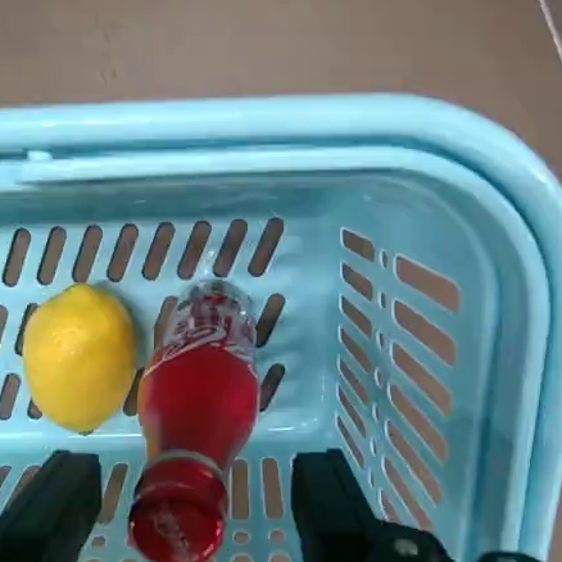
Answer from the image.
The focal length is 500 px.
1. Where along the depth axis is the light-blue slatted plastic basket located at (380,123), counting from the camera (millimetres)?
Approximately 113 mm.
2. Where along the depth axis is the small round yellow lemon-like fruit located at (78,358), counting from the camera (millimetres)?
Approximately 265 mm.
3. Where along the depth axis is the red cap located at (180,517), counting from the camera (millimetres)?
Approximately 137 mm.
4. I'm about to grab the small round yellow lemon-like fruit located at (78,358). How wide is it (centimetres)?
It's about 6.4 cm across.
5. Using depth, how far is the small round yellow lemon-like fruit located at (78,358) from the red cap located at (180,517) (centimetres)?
Just about 14.8 cm.
